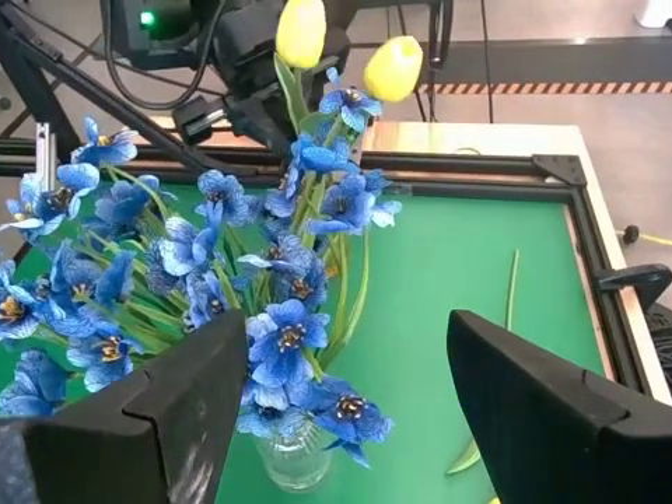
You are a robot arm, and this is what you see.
[request] Is the yellow bud @ [395, 62]'s width under 4 cm? True or false?
[reply] true
[request] camera to the tulip leaf @ [458, 468] distance pls
Tell me briefly.
[reply] Depth: 41.0 cm.
[request] The tulip leaf @ [458, 468] and the yellow bud @ [395, 62]: distance? Tell me briefly.
[reply] ~35.4 cm
